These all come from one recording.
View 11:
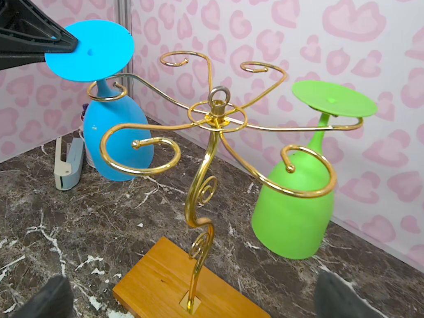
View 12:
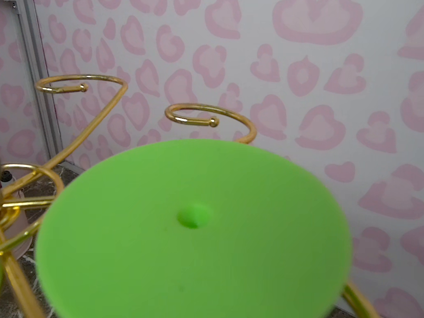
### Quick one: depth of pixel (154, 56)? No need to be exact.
47 cm

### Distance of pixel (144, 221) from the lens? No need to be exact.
7 cm

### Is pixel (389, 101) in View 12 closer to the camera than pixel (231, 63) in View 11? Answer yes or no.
yes

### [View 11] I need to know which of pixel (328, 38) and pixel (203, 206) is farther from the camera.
pixel (203, 206)

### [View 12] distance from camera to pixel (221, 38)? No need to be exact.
40 cm

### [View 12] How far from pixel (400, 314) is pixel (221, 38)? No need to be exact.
46 cm

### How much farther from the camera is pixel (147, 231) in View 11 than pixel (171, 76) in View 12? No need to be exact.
7 cm

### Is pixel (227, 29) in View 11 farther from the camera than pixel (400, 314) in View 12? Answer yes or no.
yes

